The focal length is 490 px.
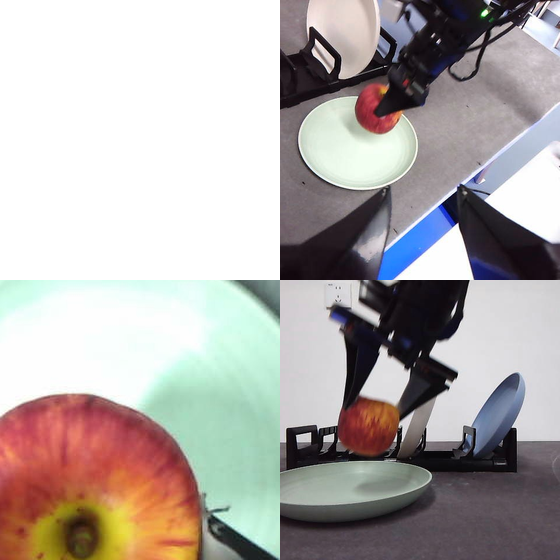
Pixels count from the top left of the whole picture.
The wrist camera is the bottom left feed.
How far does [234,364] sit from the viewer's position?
0.225 metres

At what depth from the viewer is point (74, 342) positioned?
0.240 metres

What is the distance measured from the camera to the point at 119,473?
0.373 ft

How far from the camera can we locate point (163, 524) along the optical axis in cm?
11.5

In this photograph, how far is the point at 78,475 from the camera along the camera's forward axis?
0.369 ft

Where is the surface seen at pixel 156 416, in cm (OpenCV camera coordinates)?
(0.8, -0.2, 23.1)

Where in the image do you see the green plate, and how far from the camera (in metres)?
[241,409], 0.227 metres

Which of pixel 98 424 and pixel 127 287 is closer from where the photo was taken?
pixel 98 424

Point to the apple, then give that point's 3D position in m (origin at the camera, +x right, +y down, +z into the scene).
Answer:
(73,543), at (-0.016, 0.029, 0.115)

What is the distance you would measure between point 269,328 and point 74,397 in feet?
0.384

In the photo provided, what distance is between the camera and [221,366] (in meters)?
0.228

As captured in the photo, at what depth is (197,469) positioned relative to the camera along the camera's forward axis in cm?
22.5

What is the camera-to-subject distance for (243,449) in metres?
0.225

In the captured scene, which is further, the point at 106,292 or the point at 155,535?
the point at 106,292

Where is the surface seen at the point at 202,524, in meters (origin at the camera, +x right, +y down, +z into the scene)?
(0.015, 0.026, 0.124)

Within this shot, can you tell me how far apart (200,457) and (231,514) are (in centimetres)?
2.8

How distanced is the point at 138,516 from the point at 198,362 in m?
0.128

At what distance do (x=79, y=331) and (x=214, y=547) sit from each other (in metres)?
0.151

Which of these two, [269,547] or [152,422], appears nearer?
[152,422]
